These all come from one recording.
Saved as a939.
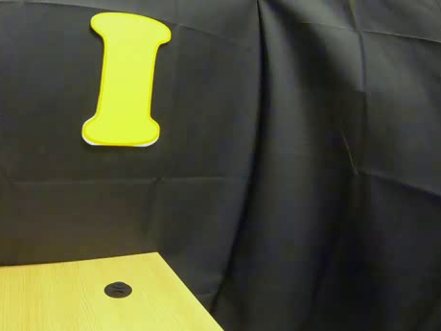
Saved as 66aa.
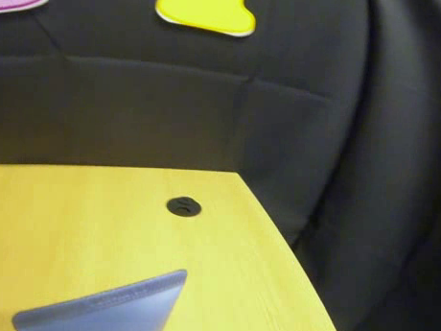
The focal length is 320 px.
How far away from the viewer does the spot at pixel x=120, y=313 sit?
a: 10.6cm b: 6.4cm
b: 6.4cm
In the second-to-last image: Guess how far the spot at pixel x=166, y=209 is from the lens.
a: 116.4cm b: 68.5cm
b: 68.5cm
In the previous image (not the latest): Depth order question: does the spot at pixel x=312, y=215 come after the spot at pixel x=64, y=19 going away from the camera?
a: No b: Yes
b: Yes
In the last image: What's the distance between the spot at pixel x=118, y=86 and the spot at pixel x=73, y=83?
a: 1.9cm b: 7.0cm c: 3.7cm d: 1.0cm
b: 7.0cm
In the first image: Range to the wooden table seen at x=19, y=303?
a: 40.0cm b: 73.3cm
a: 40.0cm
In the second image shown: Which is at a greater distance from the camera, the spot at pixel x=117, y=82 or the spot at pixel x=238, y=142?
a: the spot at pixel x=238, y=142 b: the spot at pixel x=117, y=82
a: the spot at pixel x=238, y=142
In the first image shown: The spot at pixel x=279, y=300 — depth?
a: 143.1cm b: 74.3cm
b: 74.3cm
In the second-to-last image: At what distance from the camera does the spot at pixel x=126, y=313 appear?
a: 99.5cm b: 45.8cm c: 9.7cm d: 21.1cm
b: 45.8cm
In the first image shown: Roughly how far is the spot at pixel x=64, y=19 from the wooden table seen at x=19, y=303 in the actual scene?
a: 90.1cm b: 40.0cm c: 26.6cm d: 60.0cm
d: 60.0cm
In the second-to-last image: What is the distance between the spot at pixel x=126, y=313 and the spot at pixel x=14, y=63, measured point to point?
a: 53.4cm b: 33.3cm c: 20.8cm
a: 53.4cm
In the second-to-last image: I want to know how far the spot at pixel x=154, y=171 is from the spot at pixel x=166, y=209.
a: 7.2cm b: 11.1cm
b: 11.1cm
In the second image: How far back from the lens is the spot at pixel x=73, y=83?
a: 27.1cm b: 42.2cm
b: 42.2cm
